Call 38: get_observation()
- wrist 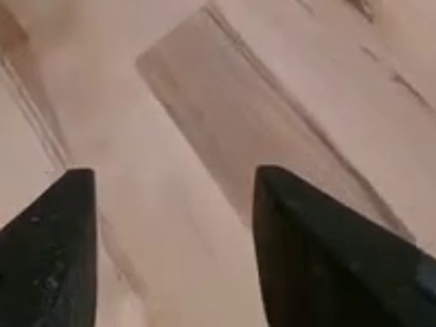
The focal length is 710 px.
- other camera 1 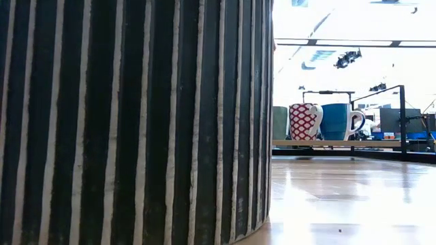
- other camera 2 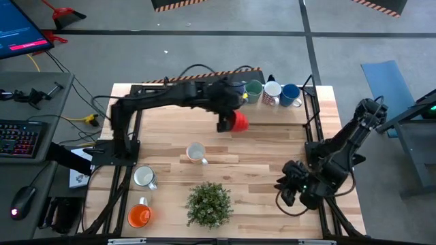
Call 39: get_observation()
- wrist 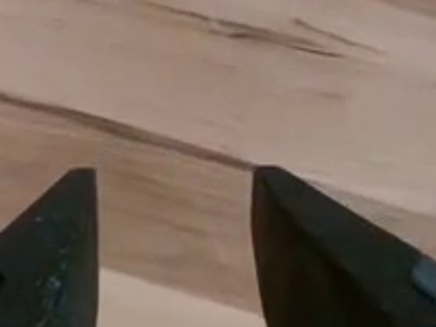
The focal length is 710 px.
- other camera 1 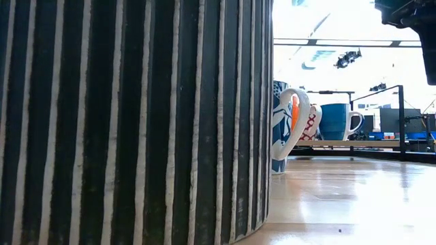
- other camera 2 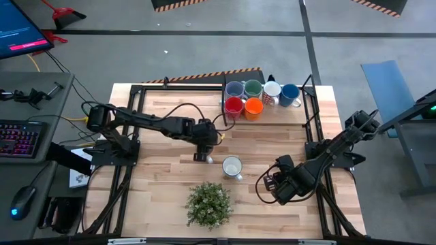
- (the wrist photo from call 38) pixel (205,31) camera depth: 278 millimetres
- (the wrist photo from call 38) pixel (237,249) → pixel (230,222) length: 10 millimetres
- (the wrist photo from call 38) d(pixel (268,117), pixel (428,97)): 55 millimetres
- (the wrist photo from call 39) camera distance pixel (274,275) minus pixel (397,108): -117 millimetres
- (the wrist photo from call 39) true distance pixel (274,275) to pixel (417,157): 132 millimetres
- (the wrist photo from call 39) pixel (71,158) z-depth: 212 millimetres
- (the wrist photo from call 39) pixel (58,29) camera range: 203 millimetres
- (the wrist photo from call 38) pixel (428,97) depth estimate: 258 millimetres
